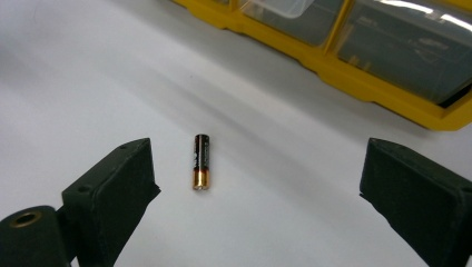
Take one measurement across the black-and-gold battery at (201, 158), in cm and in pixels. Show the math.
Real span ≈ 5.0 cm
Edge pixels: (201, 135), (201, 189)
Span in the image = 189 - 135 = 54 px
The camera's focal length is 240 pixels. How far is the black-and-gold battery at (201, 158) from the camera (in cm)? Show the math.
Depth = focal length * real span / span in the image = 240 * 5.0 / 54 = 22.2 cm
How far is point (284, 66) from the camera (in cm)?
27.5
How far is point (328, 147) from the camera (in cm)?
22.6
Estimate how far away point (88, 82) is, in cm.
27.0
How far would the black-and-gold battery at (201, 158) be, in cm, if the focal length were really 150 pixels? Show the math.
Depth = focal length * real span / span in the image = 150 * 5.0 / 54 = 13.9 cm
